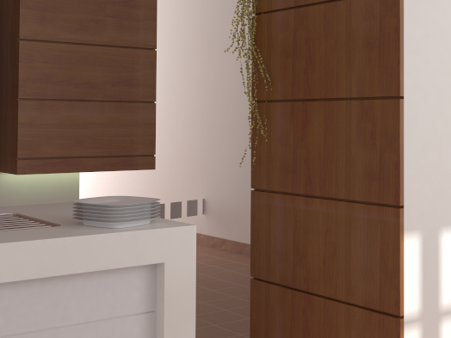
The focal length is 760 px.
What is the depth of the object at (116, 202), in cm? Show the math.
Opposite edges: (74, 202), (160, 201)
Real size ≈ 25.7 cm
Size in pixels = sqrt((160 - 74)^2 + (202 - 201)^2) = 86 px
Depth = focal length * real size / size in pixels = 760 * 25.7 / 86 = 227.1 cm
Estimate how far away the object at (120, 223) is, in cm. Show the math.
Opposite edges: (82, 222), (151, 221)
Real size ≈ 20.7 cm
Size in pixels = sqrt((151 - 82)^2 + (222 - 221)^2) = 69 px
Depth = focal length * real size / size in pixels = 760 * 20.7 / 69 = 228.0 cm
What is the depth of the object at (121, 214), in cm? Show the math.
Opposite edges: (72, 214), (160, 212)
Real size ≈ 26.2 cm
Size in pixels = sqrt((160 - 72)^2 + (214 - 212)^2) = 88 px
Depth = focal length * real size / size in pixels = 760 * 26.2 / 88 = 226.3 cm
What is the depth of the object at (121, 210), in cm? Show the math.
Opposite edges: (73, 213), (160, 209)
Real size ≈ 26.0 cm
Size in pixels = sqrt((160 - 73)^2 + (213 - 209)^2) = 87 px
Depth = focal length * real size / size in pixels = 760 * 26.0 / 87 = 227.1 cm
